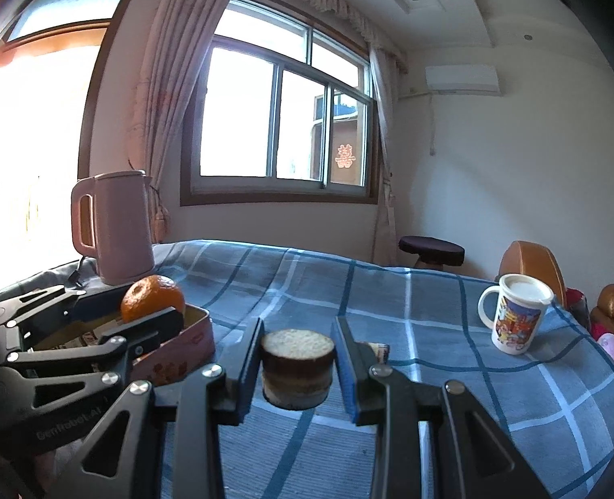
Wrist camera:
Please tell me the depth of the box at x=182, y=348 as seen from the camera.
8.2 inches.
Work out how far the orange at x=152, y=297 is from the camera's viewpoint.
I'd estimate 4.9 inches.
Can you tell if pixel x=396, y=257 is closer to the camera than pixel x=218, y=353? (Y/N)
N
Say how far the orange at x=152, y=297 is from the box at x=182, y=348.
Around 4.4 inches, point to point.
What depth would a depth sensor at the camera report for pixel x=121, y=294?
It's roughly 5.3 inches from the lens.
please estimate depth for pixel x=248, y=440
Depth: 5.8 inches.
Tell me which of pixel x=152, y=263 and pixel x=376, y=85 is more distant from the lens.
I think pixel x=376, y=85.
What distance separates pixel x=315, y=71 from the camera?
It's roughly 61.9 inches from the lens.
